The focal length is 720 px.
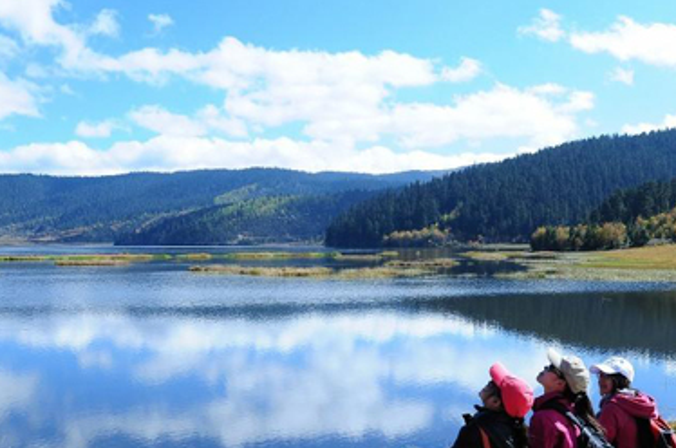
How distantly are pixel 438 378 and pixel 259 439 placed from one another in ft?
35.8

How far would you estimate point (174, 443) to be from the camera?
21022 millimetres

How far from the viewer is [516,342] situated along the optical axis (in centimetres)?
3911

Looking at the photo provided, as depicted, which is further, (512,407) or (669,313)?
(669,313)

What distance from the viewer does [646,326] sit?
45506 mm

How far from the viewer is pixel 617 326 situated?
45596mm

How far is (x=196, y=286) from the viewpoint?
7922cm

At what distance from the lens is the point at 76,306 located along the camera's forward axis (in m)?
58.6

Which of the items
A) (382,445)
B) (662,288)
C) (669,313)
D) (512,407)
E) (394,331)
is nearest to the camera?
(512,407)

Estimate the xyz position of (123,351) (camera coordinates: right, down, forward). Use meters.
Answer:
(-10.97, 6.60, 37.52)

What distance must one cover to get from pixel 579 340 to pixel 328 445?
951 inches

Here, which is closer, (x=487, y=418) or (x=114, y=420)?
(x=487, y=418)

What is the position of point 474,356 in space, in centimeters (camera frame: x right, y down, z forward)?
(674, 657, 3486)

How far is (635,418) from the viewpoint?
8.50 metres

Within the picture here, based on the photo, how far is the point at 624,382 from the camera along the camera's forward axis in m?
8.66

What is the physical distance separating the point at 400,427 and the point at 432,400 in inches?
155

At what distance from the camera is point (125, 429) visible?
22.7 metres

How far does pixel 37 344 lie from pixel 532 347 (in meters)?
26.8

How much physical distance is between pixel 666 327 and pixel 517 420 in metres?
42.5

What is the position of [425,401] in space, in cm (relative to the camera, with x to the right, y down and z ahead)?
(319, 647, 2569)

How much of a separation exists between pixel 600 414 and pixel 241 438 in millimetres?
14767

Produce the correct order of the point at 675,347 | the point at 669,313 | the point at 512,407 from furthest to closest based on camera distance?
the point at 669,313 > the point at 675,347 > the point at 512,407

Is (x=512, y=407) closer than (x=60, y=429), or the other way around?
(x=512, y=407)
